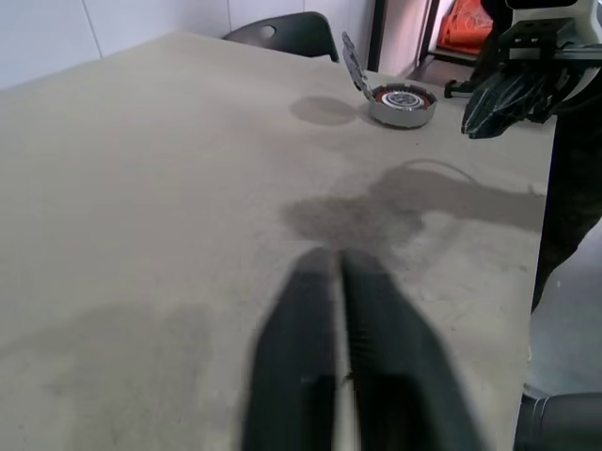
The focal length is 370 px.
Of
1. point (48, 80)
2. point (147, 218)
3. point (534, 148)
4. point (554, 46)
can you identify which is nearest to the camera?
point (554, 46)

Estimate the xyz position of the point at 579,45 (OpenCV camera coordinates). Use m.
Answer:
(0.167, -0.110, 0.221)

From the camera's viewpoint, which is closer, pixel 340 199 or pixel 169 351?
pixel 169 351

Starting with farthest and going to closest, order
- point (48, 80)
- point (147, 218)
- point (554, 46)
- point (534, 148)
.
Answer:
point (48, 80)
point (534, 148)
point (147, 218)
point (554, 46)

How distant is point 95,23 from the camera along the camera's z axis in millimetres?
625

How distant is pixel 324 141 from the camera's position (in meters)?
0.44

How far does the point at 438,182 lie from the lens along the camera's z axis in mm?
387

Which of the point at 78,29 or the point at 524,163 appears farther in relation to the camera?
the point at 78,29

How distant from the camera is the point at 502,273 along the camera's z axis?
296 millimetres

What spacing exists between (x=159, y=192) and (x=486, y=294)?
0.31 metres

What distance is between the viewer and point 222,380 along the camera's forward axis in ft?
0.74

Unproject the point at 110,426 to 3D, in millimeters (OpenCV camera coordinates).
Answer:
(-107, 112, 205)

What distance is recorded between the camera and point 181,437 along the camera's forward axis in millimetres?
202

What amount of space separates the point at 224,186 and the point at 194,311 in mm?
149

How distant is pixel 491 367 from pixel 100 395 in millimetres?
243

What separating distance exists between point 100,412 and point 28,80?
58.0 cm

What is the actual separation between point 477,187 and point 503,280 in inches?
4.93

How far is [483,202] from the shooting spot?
0.36m

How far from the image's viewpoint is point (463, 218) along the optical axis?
0.35 meters

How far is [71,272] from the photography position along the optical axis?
28.9 cm

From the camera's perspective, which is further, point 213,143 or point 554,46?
point 213,143

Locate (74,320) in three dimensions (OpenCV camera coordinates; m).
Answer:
(-0.158, 0.065, 0.256)

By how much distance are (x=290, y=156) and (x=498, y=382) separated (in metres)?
0.29
